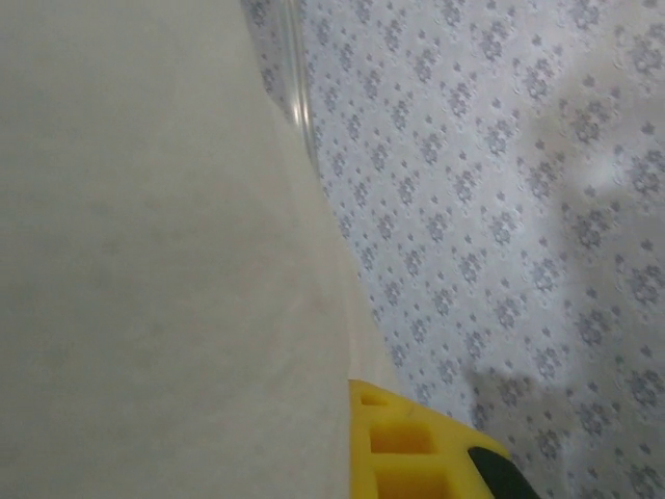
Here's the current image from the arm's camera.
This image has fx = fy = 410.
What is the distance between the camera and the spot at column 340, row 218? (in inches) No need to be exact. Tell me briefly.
Its depth is about 34 inches.
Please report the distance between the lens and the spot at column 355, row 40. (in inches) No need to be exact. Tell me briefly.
The spot at column 355, row 40 sits about 29 inches away.
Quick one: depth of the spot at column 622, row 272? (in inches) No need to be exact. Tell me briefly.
Depth: 19 inches.
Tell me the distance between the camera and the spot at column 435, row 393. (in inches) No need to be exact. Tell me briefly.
Somewhere near 30 inches.
